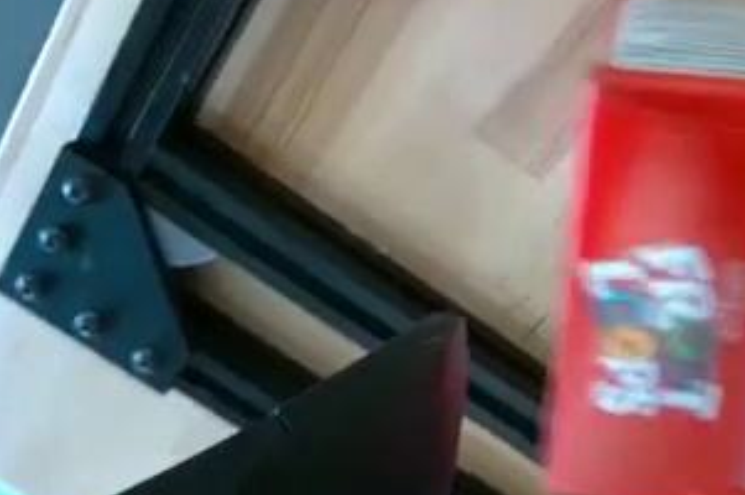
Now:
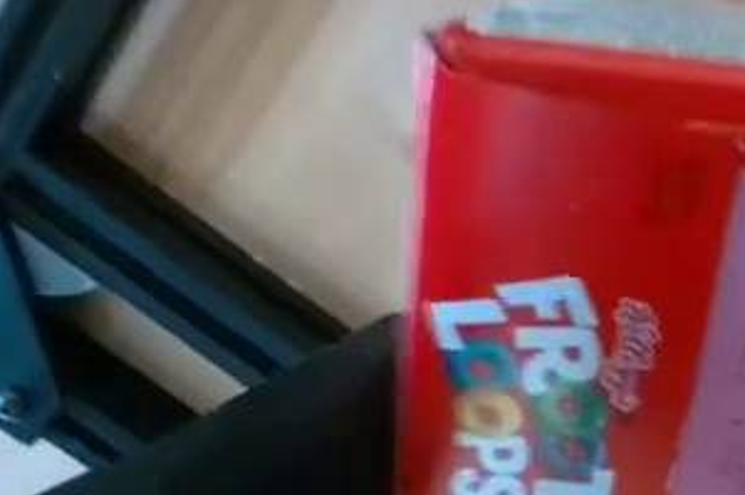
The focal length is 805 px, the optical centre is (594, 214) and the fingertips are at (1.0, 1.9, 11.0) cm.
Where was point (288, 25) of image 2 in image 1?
[376, 27]
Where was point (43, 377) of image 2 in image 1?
[175, 336]
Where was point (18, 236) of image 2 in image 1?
[152, 216]
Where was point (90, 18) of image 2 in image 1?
[211, 28]
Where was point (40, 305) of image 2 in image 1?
[171, 275]
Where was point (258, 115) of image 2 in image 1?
[351, 105]
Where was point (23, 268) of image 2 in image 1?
[156, 244]
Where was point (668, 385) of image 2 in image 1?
out of view
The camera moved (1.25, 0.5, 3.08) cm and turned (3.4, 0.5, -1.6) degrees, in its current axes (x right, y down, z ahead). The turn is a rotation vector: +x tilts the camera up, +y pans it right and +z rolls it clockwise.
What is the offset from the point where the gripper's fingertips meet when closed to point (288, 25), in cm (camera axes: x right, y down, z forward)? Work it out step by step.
Match in image 1: (376, 27)
Lens distortion: small
Corrected for the turn = (376, 27) rotated by (-3.4, -0.5, 1.6) degrees = (376, 70)
Shift in x = 376 - 288 = 88 px
Pixels from centre = 376 - 594 = -218 px
Depth = (focal length * move right - pixels from centre * move ahead) / shift = (805 * 1.25 - (-218) * 3.08) / 88 = (1006.25 - (-671.44)) / 88 = 1677.69 / 88 = 19.1 cm
Right of the camera = (x - centre x) * depth / focal length = (288 - 594) * 19.1 / 805 = -7.3 cm
Down from the camera = (y - centre y) * depth / focal length = (25 - 214) * 19.1 / 805 = -4.5 cm
From the fingertips = (right, down, depth) - fingertips = (-7.3, -4.5, 19.1) - (1.0, 1.9, 11.0) = (-8.3, -6.4, 8.1) cm
Between the fingers? no
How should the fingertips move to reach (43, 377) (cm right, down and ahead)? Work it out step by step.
Match in image 1: (175, 336)
Lens distortion: small
Corrected for the turn = (175, 336) rotated by (-3.4, -0.5, 1.6) degrees = (158, 374)
Shift in x = 158 - 43 = 115 px
Pixels from centre = 158 - 594 = -436 px
Depth = (focal length * move right - pixels from centre * move ahead) / shift = (805 * 1.25 - (-436) * 3.08) / 115 = (1006.25 - (-1342.88)) / 115 = 2349.13 / 115 = 20.4 cm
Right of the camera: about -14.1 cm
Down from the camera: about 4.2 cm
From the fingertips = (right, down, depth) - fingertips = (-14.1, 4.2, 20.4) - (1.0, 1.9, 11.0) = (-15.1, 2.3, 9.4) cm
Between the fingers? no
